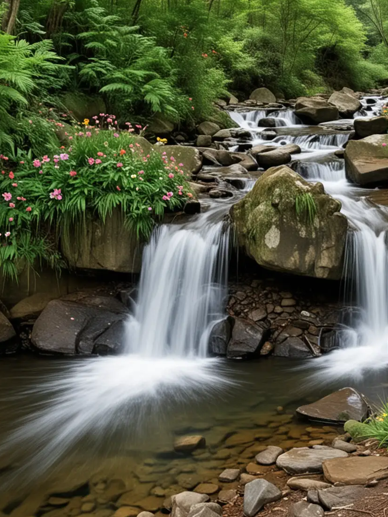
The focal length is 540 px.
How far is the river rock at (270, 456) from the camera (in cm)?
386.4
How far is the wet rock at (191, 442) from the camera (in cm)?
426.6
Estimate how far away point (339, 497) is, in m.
2.81
